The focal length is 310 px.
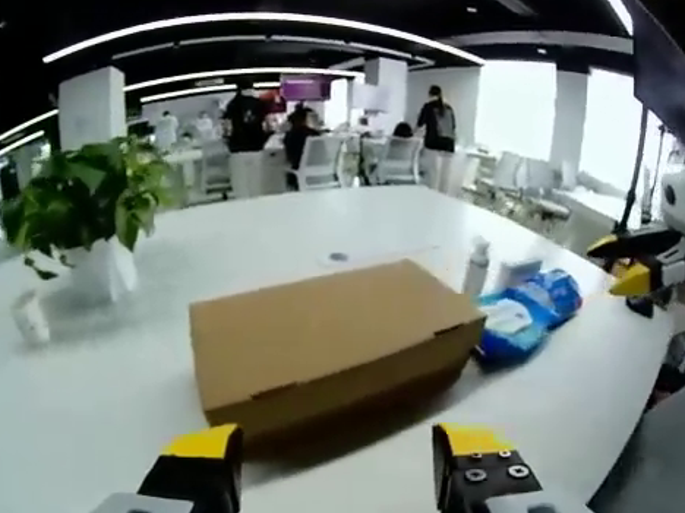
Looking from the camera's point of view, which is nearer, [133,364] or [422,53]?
[133,364]

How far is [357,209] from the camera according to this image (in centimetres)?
96.9

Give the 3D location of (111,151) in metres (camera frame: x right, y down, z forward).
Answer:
(-0.346, -0.173, 0.357)

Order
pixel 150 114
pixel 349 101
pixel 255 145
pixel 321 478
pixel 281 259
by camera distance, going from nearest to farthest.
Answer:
pixel 321 478 < pixel 281 259 < pixel 255 145 < pixel 349 101 < pixel 150 114

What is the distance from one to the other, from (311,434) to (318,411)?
0.133 ft

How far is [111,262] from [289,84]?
3223 millimetres

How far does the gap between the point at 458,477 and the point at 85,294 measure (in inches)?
25.44

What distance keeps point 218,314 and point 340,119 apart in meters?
4.86

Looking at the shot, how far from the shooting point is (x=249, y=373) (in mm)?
232

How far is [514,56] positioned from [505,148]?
1.82 m

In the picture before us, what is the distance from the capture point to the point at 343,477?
0.754ft

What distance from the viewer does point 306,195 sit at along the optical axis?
1.12 meters

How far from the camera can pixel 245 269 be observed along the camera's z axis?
0.59 metres

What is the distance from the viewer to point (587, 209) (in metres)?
1.73

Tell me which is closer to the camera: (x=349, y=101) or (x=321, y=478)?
(x=321, y=478)

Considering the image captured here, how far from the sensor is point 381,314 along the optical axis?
31.1 centimetres

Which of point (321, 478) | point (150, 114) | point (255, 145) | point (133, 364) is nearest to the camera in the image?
point (321, 478)

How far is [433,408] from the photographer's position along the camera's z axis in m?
0.30

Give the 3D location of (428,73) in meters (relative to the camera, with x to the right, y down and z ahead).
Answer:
(1.884, -4.136, 5.886)

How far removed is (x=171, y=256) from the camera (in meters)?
0.64

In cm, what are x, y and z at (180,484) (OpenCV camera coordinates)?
(-4.4, 6.0, 5.8)

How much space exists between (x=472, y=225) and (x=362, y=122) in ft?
11.09

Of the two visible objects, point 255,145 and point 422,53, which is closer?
point 255,145
